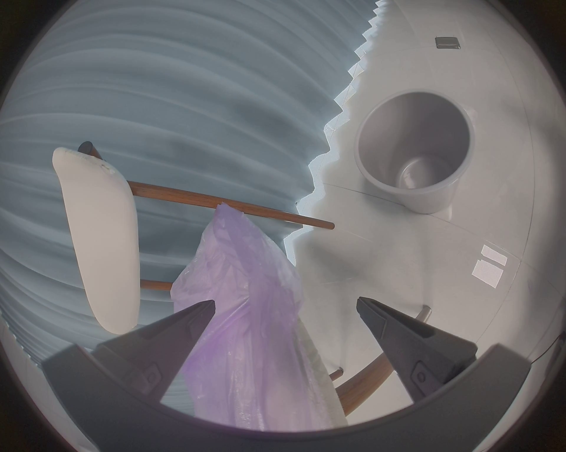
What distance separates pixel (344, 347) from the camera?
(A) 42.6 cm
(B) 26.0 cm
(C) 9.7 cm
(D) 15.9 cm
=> (A) 42.6 cm
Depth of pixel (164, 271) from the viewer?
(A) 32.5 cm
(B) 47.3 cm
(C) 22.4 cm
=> (B) 47.3 cm
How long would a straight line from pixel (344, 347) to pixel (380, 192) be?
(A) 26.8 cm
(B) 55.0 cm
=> (B) 55.0 cm
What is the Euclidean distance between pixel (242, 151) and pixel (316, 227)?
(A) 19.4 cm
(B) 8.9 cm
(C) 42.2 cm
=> (C) 42.2 cm
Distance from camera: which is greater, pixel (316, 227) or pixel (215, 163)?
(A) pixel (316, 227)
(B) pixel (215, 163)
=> (A) pixel (316, 227)
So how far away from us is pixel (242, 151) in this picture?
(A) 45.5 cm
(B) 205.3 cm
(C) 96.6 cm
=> (A) 45.5 cm
